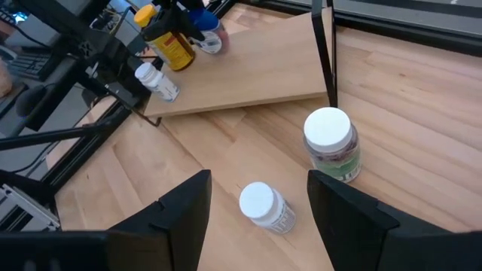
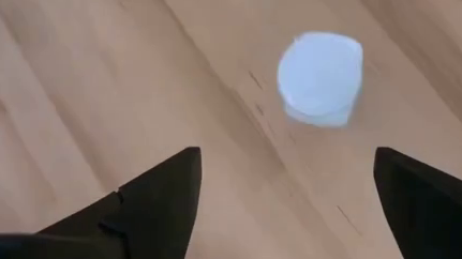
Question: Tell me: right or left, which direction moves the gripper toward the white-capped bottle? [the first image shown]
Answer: left

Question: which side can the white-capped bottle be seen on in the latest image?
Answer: right

